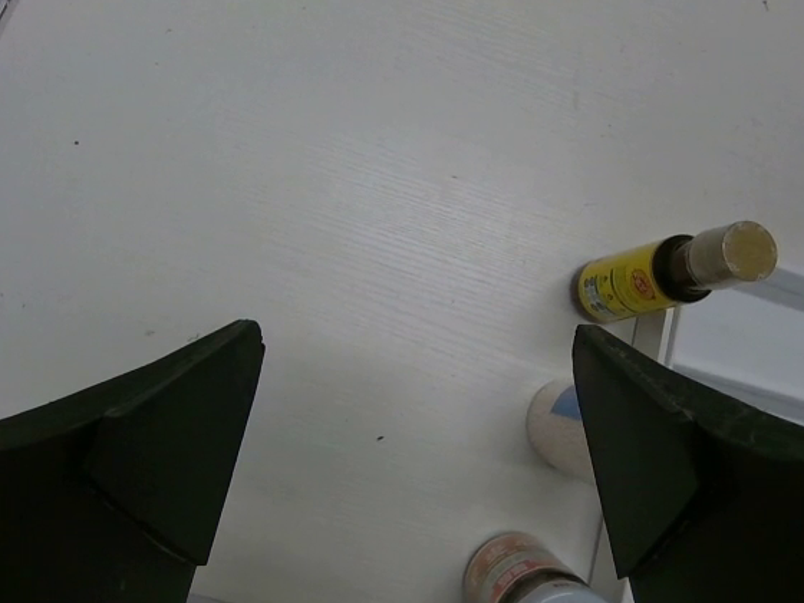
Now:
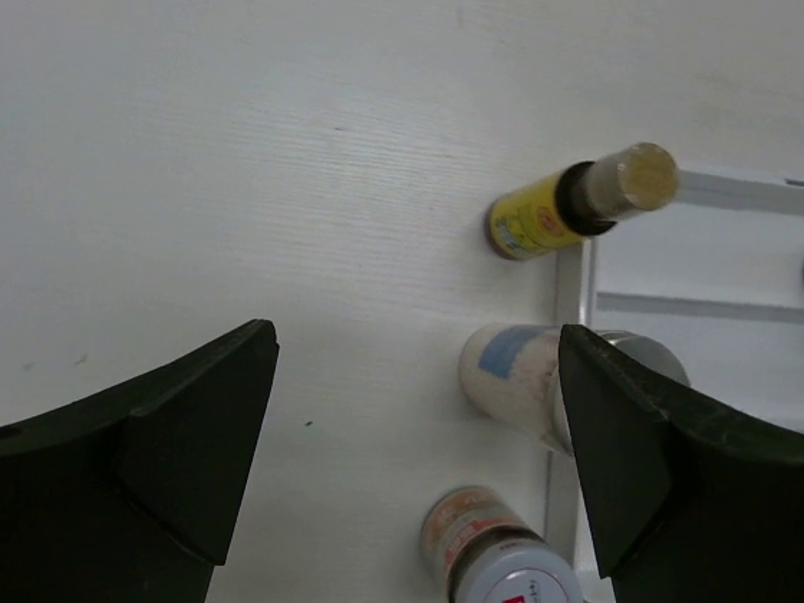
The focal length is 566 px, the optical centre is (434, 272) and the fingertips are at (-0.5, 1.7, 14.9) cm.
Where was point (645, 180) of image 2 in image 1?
[746, 253]
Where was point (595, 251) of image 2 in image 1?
[676, 323]
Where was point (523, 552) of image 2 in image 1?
[570, 592]
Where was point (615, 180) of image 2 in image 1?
[718, 249]
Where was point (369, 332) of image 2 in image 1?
[448, 365]
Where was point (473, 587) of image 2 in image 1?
out of view
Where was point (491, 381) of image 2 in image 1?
[565, 425]
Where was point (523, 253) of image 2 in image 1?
[607, 315]
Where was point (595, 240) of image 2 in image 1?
[679, 311]
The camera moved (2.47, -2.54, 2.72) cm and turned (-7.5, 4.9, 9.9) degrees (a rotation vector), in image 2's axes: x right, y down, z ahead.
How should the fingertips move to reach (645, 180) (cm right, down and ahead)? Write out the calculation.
Same point in image 1: (746, 253)
Lens distortion: small
With the camera's turn undone = (746, 253) rotated by (7.5, -4.9, -9.9) degrees = (677, 132)
Disparity in y = 132 - 180 = -48 px
Pixels from centre = 132 - 272 = -140 px
Depth = (focal length * move down - pixels from centre * move ahead) / disparity = (566 * (-2.54) - (-140) * 2.72) / (-48) = (-1437.64 - (-380.8)) / (-48) = -1056.84 / (-48) = 22.0 cm
Right of the camera = (x - centre x) * depth / focal length = (645 - 434) * 22.0 / 566 = 8.2 cm
Down from the camera = (y - centre y) * depth / focal length = (180 - 272) * 22.0 / 566 = -3.6 cm
Offset = (right, down, depth) - fingertips = (8.2, -3.6, 22.0) - (-0.5, 1.7, 14.9) = (8.7, -5.3, 7.1) cm
Is that point where the fingertips would close? no
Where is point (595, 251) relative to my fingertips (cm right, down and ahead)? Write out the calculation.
Same point in image 1: (676, 323)
Lens distortion: small
With the camera's turn undone = (676, 323) rotated by (7.5, -4.9, -9.9) degrees = (620, 212)
Disparity in y = 212 - 251 = -39 px
Pixels from centre = 212 - 272 = -60 px
Depth = (focal length * move down - pixels from centre * move ahead) / disparity = (566 * (-2.54) - (-60) * 2.72) / (-39) = (-1437.64 - (-163.2)) / (-39) = -1274.44 / (-39) = 32.7 cm
Right of the camera = (x - centre x) * depth / focal length = (595 - 434) * 32.7 / 566 = 9.3 cm
Down from the camera = (y - centre y) * depth / focal length = (251 - 272) * 32.7 / 566 = -1.2 cm
Offset = (right, down, depth) - fingertips = (9.3, -1.2, 32.7) - (-0.5, 1.7, 14.9) = (9.8, -2.9, 17.8) cm
Is that point where the fingertips would close? no
